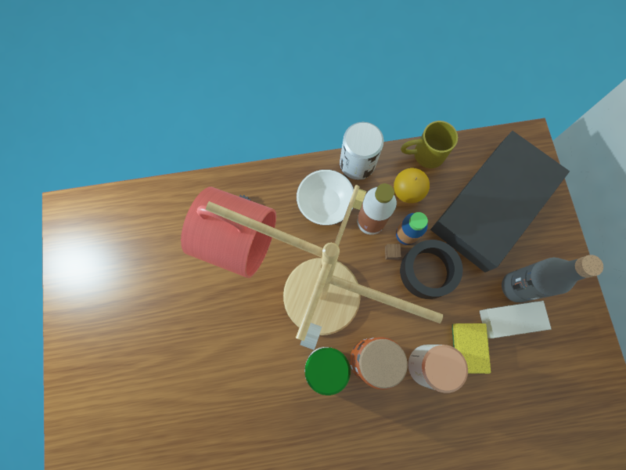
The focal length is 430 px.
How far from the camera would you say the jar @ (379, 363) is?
656 mm.
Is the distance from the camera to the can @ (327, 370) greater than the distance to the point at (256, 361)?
Nope.
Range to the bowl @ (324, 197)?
873 mm.
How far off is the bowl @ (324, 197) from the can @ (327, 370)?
346 mm.
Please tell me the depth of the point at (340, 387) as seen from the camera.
682 mm.
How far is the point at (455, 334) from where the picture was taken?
795 mm.
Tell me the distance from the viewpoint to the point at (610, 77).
1810 mm.
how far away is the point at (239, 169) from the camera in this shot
891 mm.
